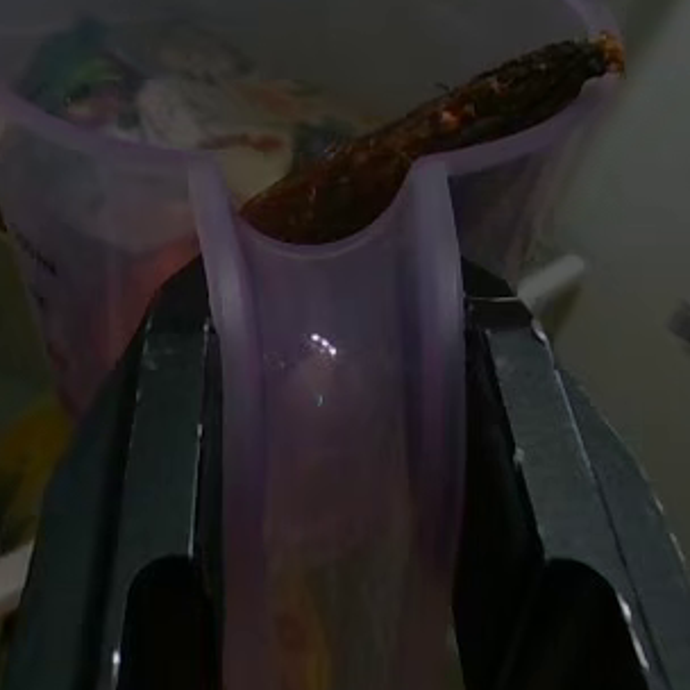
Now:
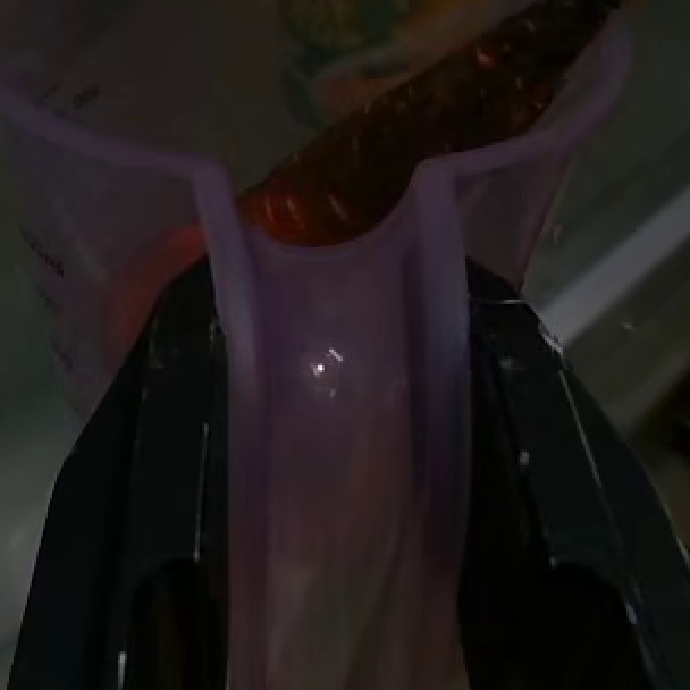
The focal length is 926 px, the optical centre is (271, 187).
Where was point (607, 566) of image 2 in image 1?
on the gripper
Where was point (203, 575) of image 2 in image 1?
on the gripper
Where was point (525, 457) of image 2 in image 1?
on the gripper
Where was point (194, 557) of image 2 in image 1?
on the gripper
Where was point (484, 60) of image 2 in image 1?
moved
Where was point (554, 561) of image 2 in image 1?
on the gripper
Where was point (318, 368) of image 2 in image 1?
moved
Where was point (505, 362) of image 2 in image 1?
on the gripper
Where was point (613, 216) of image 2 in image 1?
out of view
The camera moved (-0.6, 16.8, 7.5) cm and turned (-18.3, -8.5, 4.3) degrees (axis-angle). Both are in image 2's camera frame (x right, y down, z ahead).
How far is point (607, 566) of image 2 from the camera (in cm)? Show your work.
Same point in image 1: it moves with the camera, so can't triangulate
Depth ≈ 6.4 cm
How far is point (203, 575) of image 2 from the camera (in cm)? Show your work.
Same point in image 1: it moves with the camera, so can't triangulate
Depth ≈ 6.5 cm
